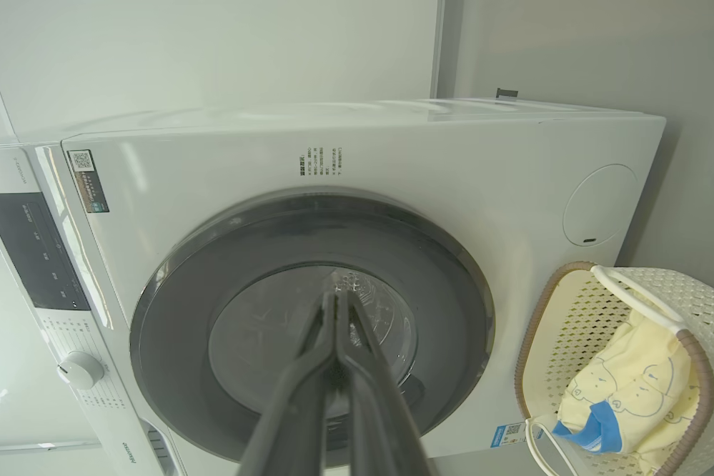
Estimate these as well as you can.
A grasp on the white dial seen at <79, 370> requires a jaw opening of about 5.0 cm.
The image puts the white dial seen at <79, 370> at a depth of 44.0 cm.
